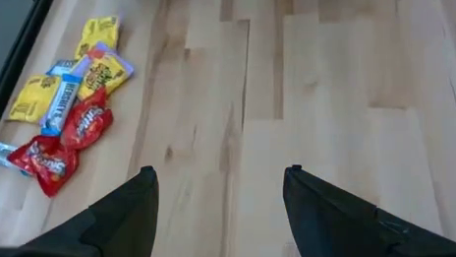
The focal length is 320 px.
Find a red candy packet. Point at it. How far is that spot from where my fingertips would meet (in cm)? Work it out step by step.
Where the fingertips would meet: at (223, 180), depth ≈ 11.0 cm
Red candy packet: at (43, 157), depth ≈ 39.0 cm
Forward = object depth - fingertip depth = 39.0 - 11.0 = 28.0 cm
Right of the fingertips ≈ -19.4 cm
Down from the fingertips ≈ 2.0 cm
Straight-line distance = √(forward² + right² + down²) = √(28.0² + (-19.4)² + 2.0²) = 34.1 cm
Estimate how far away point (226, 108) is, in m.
0.38
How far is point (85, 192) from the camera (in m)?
0.38
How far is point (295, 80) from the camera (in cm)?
37.0
